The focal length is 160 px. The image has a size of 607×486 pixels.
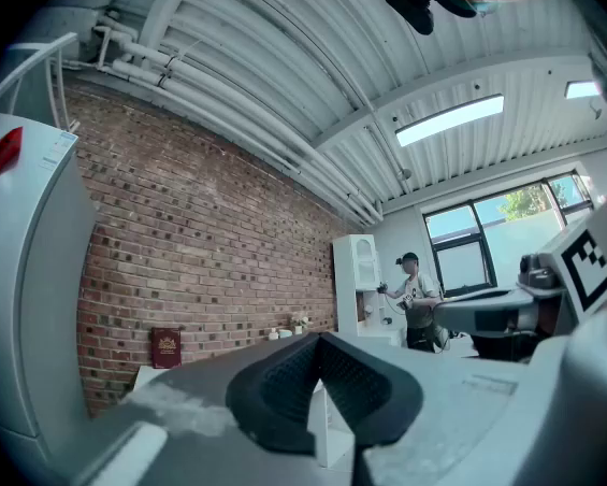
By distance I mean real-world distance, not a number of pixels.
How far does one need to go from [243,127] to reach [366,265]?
1794 mm

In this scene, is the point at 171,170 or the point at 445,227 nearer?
the point at 171,170

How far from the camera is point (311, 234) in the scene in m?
1.848

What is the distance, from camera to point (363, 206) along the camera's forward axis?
2.482 meters

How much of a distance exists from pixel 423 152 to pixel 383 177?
2.322ft

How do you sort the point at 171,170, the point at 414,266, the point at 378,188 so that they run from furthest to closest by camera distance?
the point at 378,188
the point at 414,266
the point at 171,170

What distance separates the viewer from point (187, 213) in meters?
0.971

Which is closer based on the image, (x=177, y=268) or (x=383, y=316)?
(x=177, y=268)

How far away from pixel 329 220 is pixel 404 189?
1567mm

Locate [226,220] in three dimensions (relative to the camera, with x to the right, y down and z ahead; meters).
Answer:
(-0.585, -0.168, 1.167)

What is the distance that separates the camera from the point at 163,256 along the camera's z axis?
808 mm

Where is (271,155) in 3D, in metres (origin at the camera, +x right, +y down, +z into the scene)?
(-0.327, -0.872, 1.500)

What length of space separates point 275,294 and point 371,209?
1.914 metres

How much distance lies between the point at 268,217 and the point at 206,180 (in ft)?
1.976

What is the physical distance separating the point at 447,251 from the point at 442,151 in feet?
5.066

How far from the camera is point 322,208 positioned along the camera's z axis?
2.191m

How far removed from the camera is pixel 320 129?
161.7 cm

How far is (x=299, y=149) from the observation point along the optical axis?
167.5 cm

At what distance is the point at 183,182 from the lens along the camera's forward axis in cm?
98.6

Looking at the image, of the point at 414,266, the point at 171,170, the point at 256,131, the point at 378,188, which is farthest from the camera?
the point at 378,188

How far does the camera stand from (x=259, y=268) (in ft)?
4.155

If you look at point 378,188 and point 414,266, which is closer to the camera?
point 414,266

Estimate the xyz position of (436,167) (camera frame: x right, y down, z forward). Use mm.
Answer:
(1984, -1175, 1873)
